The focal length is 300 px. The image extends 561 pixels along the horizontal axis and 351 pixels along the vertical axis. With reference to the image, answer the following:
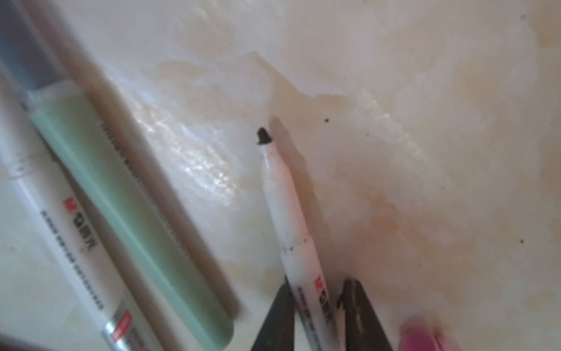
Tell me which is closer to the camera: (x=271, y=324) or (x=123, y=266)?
(x=271, y=324)

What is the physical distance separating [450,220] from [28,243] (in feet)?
0.420

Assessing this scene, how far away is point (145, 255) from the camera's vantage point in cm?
9.1

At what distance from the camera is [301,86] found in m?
0.076

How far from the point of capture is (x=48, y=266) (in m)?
0.109

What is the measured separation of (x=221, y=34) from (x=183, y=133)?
0.090 ft

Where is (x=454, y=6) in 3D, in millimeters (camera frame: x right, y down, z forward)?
(43, -38, 63)

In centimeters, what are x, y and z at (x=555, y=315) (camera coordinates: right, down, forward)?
(9.2, 4.4, 9.7)

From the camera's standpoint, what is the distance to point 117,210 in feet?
0.282

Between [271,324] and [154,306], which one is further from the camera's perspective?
[154,306]

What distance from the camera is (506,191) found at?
0.267 feet

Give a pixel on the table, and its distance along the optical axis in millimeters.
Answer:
(535, 149), 75 millimeters

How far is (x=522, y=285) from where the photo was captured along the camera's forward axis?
94 millimetres

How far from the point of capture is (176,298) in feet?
0.318

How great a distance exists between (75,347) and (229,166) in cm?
8.5

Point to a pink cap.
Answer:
[419,348]

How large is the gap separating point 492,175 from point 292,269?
6.2 cm

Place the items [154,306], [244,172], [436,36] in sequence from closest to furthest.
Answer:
1. [436,36]
2. [244,172]
3. [154,306]

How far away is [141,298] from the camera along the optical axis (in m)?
0.110

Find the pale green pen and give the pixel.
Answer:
(126, 206)
